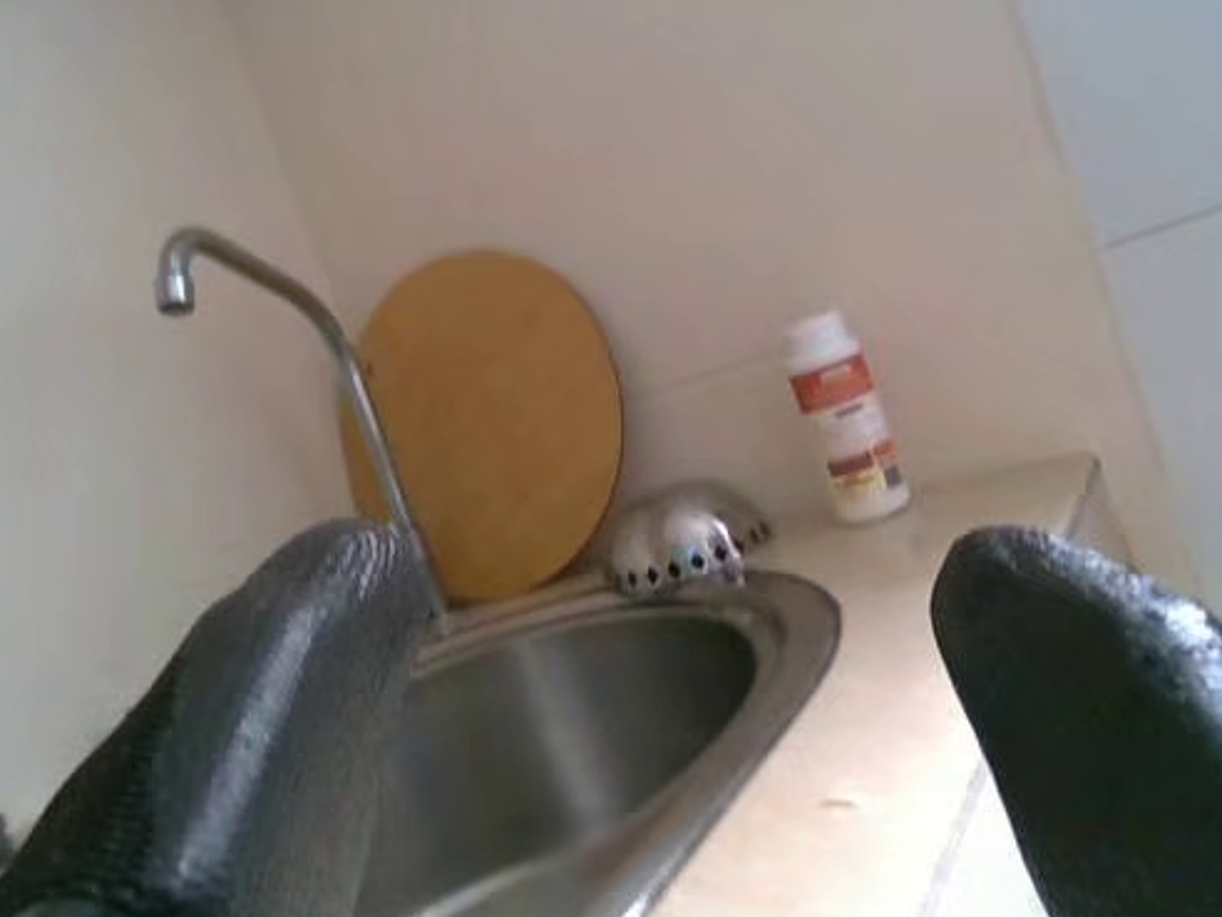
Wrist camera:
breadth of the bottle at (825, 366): 42 mm
